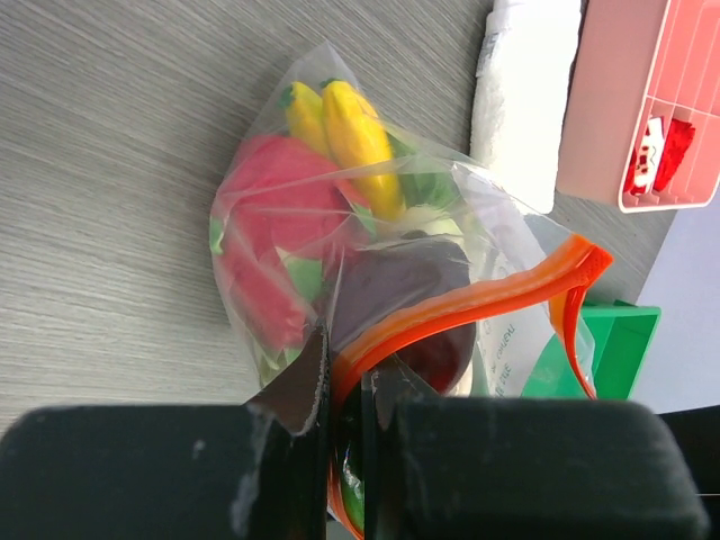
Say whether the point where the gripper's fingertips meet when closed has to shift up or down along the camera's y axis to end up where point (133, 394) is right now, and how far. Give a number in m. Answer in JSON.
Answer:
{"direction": "down", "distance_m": 0.062}

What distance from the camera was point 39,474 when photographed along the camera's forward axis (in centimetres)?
3.0

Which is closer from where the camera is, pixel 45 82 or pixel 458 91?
pixel 45 82

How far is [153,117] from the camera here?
9.78 inches

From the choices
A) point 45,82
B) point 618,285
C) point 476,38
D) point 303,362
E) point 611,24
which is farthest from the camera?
point 618,285

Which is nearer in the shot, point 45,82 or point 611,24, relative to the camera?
point 45,82

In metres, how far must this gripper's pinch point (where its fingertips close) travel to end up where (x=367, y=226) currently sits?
0.072

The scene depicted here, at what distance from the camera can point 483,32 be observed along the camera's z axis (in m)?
0.381

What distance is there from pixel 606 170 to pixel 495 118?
0.161 m

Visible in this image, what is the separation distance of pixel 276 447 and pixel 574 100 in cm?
53.7

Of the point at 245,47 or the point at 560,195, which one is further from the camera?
the point at 560,195

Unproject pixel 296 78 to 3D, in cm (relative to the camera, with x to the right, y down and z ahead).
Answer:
(-4.3, -12.8, 29.0)

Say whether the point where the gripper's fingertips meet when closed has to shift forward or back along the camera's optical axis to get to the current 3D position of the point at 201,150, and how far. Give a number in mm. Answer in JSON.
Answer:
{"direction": "forward", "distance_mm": 120}

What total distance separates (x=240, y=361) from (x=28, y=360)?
0.425ft

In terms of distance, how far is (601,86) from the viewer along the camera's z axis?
449mm

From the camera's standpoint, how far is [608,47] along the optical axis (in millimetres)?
441

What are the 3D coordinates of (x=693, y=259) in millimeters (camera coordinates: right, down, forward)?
(606, -24, 796)

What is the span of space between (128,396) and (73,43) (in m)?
0.207

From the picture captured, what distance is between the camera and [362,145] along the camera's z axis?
0.234m

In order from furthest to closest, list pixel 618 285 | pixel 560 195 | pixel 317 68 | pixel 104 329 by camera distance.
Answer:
1. pixel 618 285
2. pixel 560 195
3. pixel 317 68
4. pixel 104 329

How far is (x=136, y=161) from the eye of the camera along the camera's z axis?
25.0 centimetres

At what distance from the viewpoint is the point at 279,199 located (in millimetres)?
231

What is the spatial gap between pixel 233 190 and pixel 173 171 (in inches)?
1.84

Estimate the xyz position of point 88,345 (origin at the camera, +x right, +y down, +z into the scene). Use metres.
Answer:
(-0.163, 0.044, 0.262)

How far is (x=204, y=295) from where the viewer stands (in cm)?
29.8

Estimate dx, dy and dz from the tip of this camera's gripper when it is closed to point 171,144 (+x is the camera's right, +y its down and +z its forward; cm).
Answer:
(-10.8, -9.3, 10.9)

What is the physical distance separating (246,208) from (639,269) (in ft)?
2.503
